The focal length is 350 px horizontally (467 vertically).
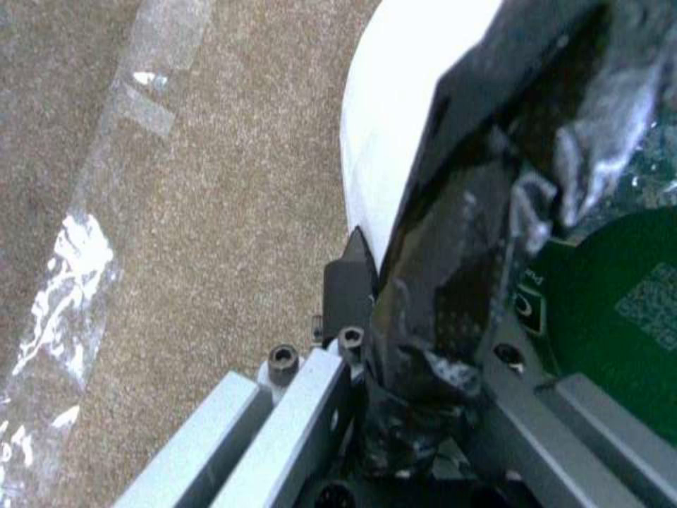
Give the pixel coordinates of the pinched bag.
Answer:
(451, 282)

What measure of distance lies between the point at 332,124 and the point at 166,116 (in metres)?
0.143

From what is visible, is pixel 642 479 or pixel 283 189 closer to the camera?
pixel 642 479

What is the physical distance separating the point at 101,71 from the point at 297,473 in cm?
30.6

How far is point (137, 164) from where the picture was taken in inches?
10.92

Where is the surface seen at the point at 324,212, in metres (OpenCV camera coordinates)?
(-0.010, -0.030, 0.322)

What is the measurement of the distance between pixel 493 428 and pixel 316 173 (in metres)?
0.264

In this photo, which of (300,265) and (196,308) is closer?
(196,308)

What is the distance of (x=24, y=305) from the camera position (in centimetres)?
25.6

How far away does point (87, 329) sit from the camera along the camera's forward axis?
0.879 ft

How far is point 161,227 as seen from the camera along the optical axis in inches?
11.12

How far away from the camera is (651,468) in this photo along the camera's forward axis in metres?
0.061

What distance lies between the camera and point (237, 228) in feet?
0.983

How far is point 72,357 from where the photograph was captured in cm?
26.5

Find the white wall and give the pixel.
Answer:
(395, 105)

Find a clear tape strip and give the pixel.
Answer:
(135, 105)

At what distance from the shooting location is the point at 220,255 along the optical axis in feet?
0.970

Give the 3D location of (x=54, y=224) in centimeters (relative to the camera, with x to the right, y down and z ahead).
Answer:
(-21.6, -1.8, 26.2)

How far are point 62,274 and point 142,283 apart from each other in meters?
0.056
